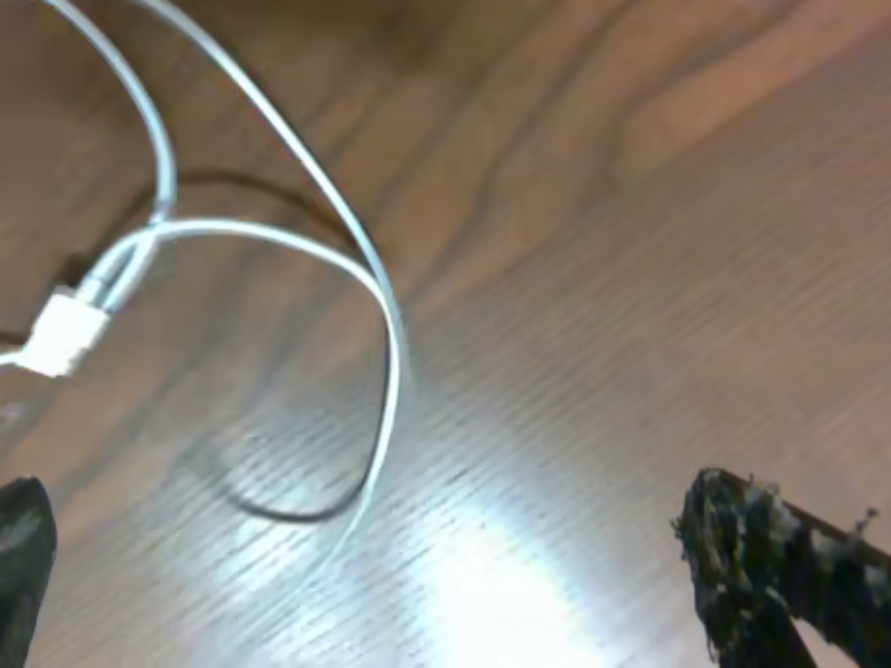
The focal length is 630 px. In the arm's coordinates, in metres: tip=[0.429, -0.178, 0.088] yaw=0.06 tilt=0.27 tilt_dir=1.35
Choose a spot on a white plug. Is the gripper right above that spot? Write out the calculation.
White plug: pixel (68, 328)
Going straight down, the gripper lands at: (332, 379)
Offset right in the image: about -0.075 m
Offset up in the image: about 0.017 m
Image right, in the arm's axes = (cos(yaw), sin(yaw)) = (cos(0.06), sin(0.06)) = (0.998, 0.060)
Image up, in the arm's axes = (-sin(yaw), cos(yaw)) = (-0.060, 0.998)
Move = offset right * image right + offset up * image up = -0.075 * (0.998, 0.060) + 0.017 * (-0.060, 0.998) = (-0.076, 0.012) m
New position = tip + move = (0.429, -0.178) + (-0.076, 0.012) = (0.353, -0.166) m
Distance to move = sqrt((-0.076)^2 + 0.012^2) = 0.077 m
Lined up (within 0.02 m)? 0.077 >= 0.02, so no
